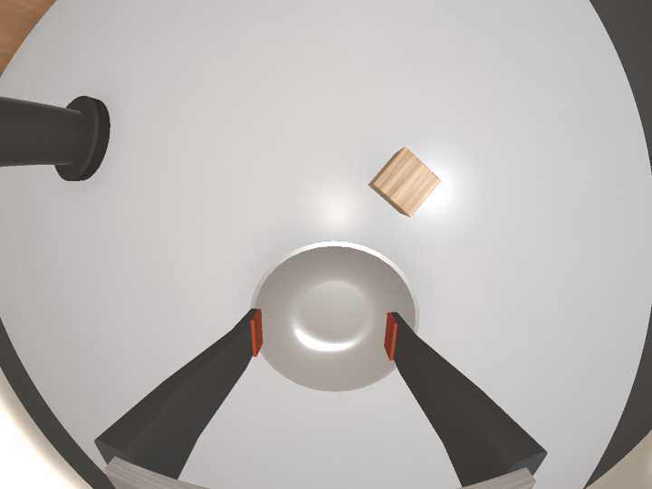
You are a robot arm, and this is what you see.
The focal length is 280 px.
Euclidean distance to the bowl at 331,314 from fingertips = 7 centimetres
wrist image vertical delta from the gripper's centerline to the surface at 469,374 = Down 9 centimetres
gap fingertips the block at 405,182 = 10 centimetres
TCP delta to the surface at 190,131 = Left 11 centimetres, up 13 centimetres and forward 7 centimetres
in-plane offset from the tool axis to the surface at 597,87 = Right 30 centimetres and up 21 centimetres
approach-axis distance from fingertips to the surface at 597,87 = 5 centimetres
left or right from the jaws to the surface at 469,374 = Right
